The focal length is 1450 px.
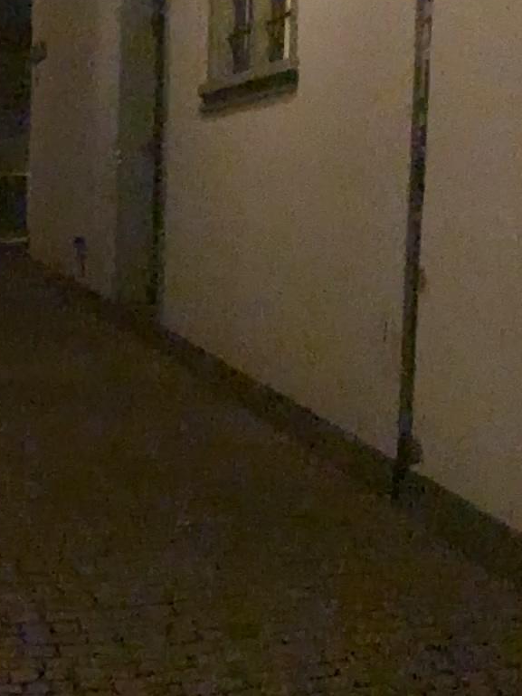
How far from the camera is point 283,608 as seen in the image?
4785 mm

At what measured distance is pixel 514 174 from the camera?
495 cm

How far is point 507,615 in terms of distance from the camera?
466 centimetres

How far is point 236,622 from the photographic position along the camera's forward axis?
4.67 metres

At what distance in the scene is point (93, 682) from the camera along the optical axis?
13.6 feet
